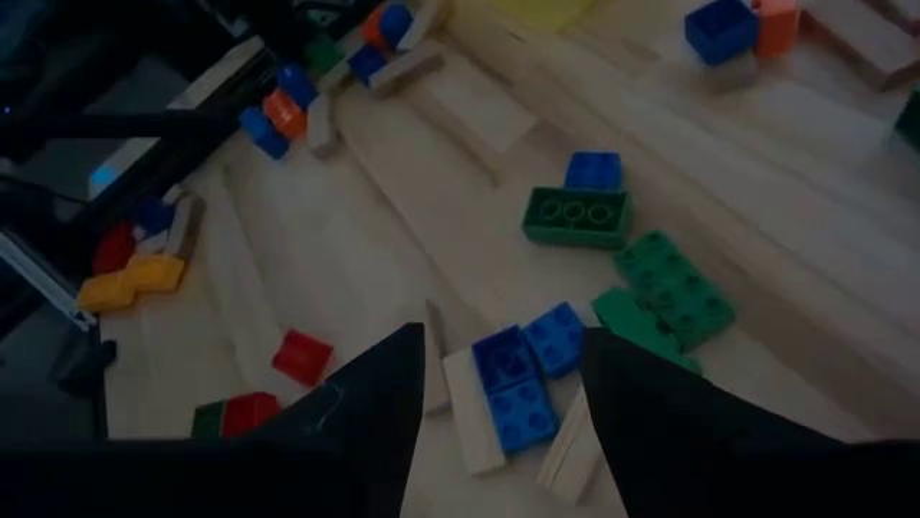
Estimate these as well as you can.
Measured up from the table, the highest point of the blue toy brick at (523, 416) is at 2.2 cm.
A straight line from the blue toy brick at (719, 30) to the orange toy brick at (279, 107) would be 41.2 cm long.
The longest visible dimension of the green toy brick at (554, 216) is 6.6 cm.
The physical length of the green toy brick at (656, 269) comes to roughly 6.5 cm.
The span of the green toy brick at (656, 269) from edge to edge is 3.2 cm.
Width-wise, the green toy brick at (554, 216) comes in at 3.6 cm.
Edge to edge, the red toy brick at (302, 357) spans 3.6 cm.
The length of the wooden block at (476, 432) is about 7.0 cm.
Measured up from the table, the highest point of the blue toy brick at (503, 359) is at 2.4 cm.
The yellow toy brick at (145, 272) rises 2.2 cm from the table.
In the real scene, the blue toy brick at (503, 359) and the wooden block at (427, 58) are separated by 30.9 cm, point to point.
